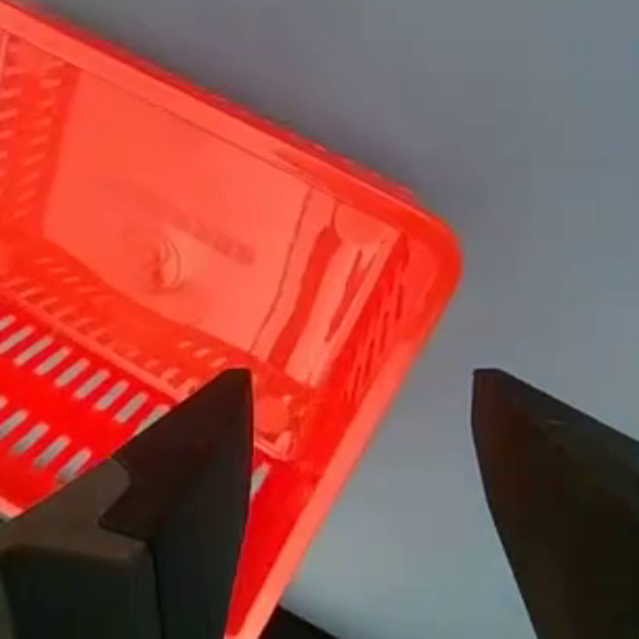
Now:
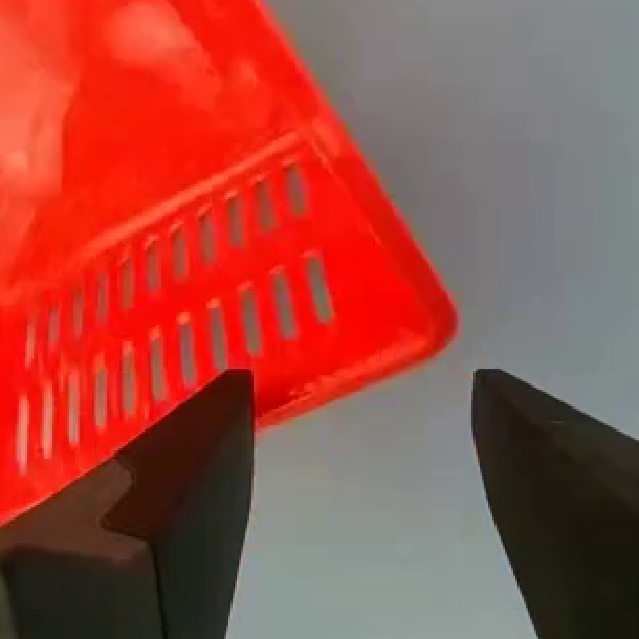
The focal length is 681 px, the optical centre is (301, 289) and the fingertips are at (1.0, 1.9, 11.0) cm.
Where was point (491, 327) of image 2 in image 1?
[497, 259]
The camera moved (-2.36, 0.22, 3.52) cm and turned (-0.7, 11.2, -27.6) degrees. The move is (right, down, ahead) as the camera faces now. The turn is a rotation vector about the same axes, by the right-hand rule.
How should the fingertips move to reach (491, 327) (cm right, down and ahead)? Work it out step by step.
Match in image 1: (497, 259)
Lens distortion: small
Without the rotation = (497, 259) rotated by (0.7, -11.2, 27.6) degrees = (358, 312)
Disparity in x = 358 - 491 = -133 px
Pixels from centre = 358 - 301 = 57 px
Depth = (focal length × move right - pixels from centre × move ahead) / disparity = (681 × (-2.36) - 57 × 3.52) / (-133) = (-1607.16 - 200.64) / (-133) = -1807.8 / (-133) = 13.6 cm
Right of the camera = (x - centre x) × depth / focal length = (491 - 301) × 13.6 / 681 = 3.8 cm
Down from the camera = (y - centre y) × depth / focal length = (327 - 289) × 13.6 / 681 = 0.8 cm
Offset = (right, down, depth) - fingertips = (3.8, 0.8, 13.6) - (1.0, 1.9, 11.0) = (2.8, -1.1, 2.6) cm
Between the fingers? no
